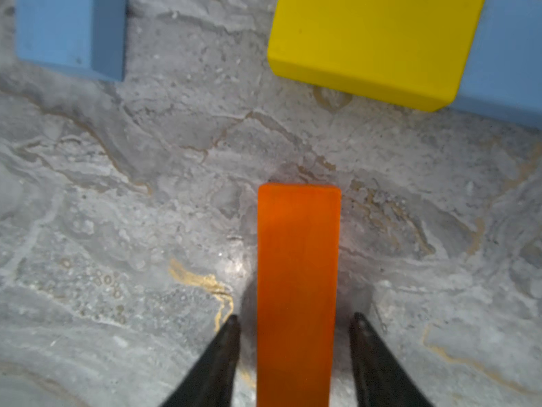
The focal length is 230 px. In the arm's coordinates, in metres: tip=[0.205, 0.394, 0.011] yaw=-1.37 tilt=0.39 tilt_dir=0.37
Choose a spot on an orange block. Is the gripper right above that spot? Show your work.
Orange block: pixel (298, 244)
Going straight down, the gripper lands at: (300, 329)
Offset right in the picture ≈ 0.001 m
Offset up in the picture ≈ 0.038 m
Picture right, in the arm's axes = (cos(yaw), sin(yaw)) = (cos(-1.37), sin(-1.37)) = (0.199, -0.980)
Picture up, in the arm's axes = (-sin(yaw), cos(yaw)) = (0.980, 0.199)
Move = offset right * picture right + offset up * picture up = 0.001 * (0.199, -0.980) + 0.038 * (0.980, 0.199) = (0.037, 0.007) m
New position = tip + move = (0.205, 0.394) + (0.037, 0.007) = (0.242, 0.401) m
Distance to move = sqrt(0.037^2 + 0.007^2) = 0.038 m
Lined up (within 0.02 m)? 0.038 >= 0.02, so no
